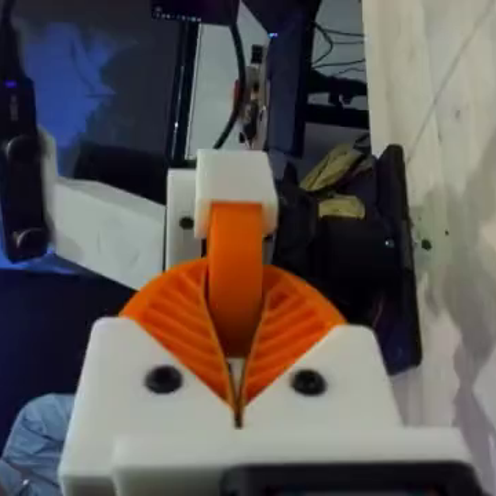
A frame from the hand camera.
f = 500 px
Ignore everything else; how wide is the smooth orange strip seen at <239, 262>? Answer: Close to 20 millimetres.
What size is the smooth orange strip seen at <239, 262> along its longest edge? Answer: Roughly 55 millimetres at its longest.
